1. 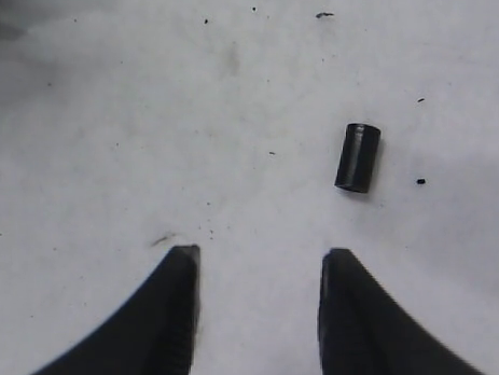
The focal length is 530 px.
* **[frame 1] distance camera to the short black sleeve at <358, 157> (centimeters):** 27.4
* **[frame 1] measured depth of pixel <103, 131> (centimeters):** 31.7
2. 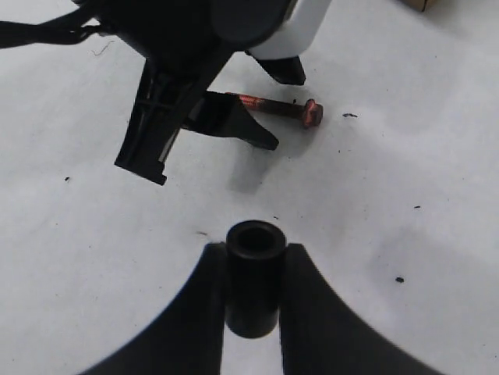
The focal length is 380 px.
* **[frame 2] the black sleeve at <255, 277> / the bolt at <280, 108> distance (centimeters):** 18.3
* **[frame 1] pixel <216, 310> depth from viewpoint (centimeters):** 29.2
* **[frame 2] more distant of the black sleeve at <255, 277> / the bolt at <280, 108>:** bolt
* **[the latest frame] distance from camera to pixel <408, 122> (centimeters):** 25.5
